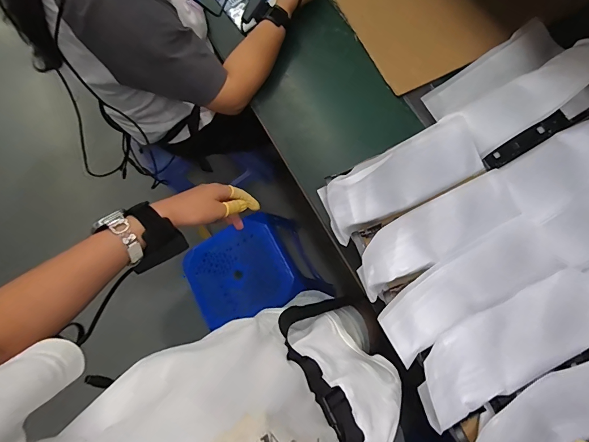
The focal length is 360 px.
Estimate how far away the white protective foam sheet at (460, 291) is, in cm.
45.9
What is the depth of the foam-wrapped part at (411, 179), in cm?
51.0
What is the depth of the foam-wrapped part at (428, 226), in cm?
48.8
